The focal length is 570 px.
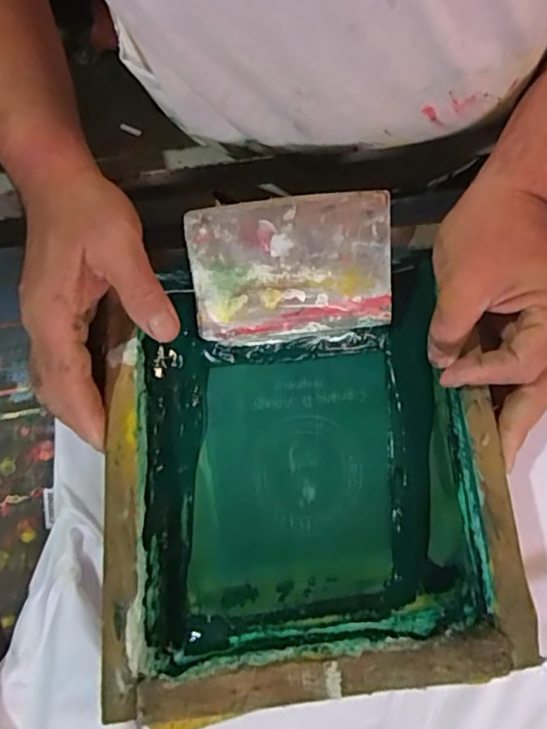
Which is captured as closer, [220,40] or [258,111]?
[220,40]

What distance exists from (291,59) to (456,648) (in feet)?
1.099

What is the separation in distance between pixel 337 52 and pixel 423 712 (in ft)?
1.283

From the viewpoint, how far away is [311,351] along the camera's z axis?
0.396 m

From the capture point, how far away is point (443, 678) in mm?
335

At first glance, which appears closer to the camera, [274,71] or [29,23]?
[274,71]

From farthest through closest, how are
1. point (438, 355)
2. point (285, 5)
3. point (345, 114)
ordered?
point (438, 355) > point (345, 114) > point (285, 5)

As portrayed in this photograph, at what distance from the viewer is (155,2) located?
0.844 feet

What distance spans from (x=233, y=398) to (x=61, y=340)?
0.392 ft

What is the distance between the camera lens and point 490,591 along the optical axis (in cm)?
35.0

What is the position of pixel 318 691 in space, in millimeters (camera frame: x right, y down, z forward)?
(27, 167, 335)

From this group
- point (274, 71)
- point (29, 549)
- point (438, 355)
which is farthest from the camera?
point (29, 549)

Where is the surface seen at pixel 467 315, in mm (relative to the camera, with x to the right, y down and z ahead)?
(117, -32, 332)

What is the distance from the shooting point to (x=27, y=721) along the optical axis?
0.385 m

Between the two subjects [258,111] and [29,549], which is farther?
[29,549]

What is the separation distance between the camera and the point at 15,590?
40.4cm

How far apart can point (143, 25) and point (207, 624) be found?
34.4 centimetres

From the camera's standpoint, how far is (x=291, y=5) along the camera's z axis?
0.256 meters

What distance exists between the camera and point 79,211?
0.321 m

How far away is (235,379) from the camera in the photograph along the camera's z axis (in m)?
0.403

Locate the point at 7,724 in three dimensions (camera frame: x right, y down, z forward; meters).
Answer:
(-0.152, 0.202, 0.387)

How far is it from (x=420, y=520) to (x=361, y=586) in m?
0.054

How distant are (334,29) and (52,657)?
394mm
